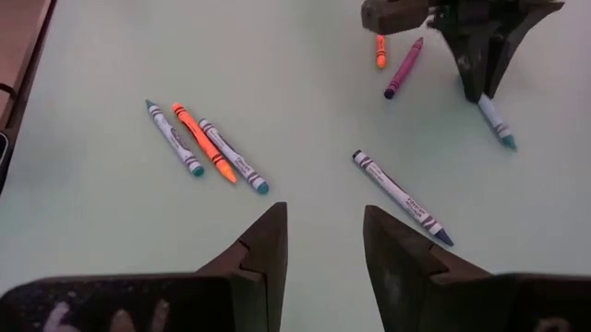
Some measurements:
Query: What is the depth value of the point at column 144, row 129?
Result: Roughly 24.3cm.
Query: Could you estimate how far the point at column 125, row 228 is from the camera?
Result: Roughly 20.0cm.
Query: Of the point at column 404, row 285 and the point at column 360, row 145, which sits deeper in the scene?
Result: The point at column 360, row 145.
Query: Find the depth of the point at column 146, row 171.
Result: Roughly 22.3cm.
Query: I want to know how far the point at column 566, row 116 is from the camera.
Result: Roughly 24.9cm.
